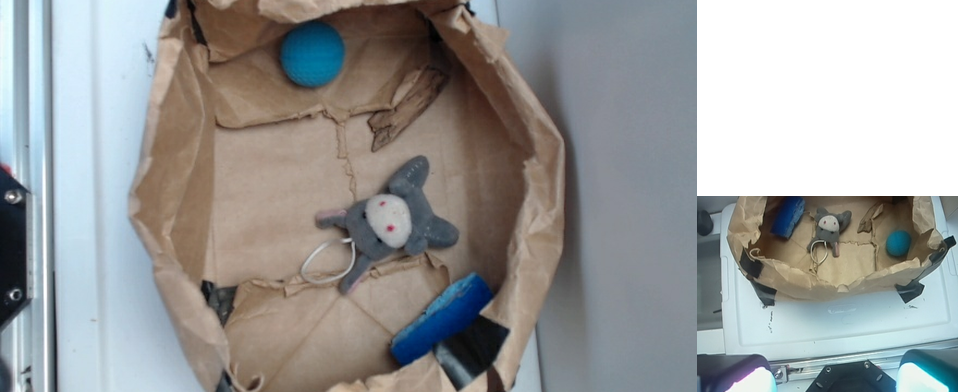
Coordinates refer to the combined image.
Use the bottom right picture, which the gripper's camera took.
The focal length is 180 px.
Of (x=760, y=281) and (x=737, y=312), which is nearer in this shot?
(x=760, y=281)

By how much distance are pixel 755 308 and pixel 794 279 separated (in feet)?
0.533

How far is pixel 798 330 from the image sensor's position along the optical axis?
294mm

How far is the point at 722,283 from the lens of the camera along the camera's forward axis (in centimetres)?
31.3

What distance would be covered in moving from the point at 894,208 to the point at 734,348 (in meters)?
0.373

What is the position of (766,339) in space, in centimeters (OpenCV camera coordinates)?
(-10.5, 7.7, 29.4)

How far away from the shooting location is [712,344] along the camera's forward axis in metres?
0.301

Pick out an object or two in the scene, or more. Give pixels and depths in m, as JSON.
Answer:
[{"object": "white lid", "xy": [847, 320], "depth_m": 0.292}]

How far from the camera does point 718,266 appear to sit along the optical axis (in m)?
0.323

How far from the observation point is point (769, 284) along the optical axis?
0.192 m

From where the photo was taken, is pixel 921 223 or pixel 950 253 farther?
pixel 950 253

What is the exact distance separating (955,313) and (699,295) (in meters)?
0.465

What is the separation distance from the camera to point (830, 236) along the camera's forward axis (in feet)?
0.929

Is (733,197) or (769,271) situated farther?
(733,197)

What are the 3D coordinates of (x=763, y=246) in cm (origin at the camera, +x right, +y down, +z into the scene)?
(-11.4, -8.3, 31.2)

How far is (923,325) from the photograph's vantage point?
28.5cm

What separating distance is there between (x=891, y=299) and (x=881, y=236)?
0.369 ft

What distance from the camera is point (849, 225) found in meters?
0.316
